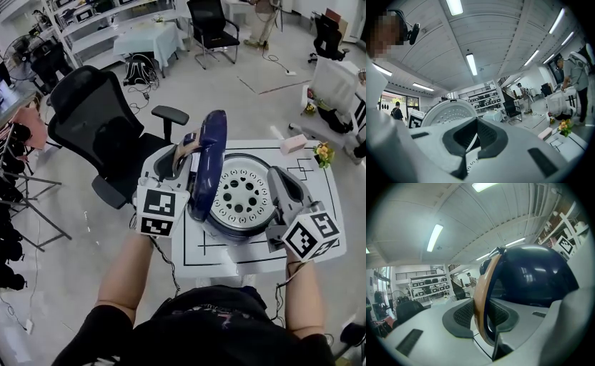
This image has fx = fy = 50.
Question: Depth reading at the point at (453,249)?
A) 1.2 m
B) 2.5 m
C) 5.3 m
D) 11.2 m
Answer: B) 2.5 m

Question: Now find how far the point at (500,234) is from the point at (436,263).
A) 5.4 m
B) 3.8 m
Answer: B) 3.8 m

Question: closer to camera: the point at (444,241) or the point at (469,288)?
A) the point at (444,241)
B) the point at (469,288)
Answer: A) the point at (444,241)

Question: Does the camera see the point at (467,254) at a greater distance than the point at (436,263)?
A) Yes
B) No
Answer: A) Yes

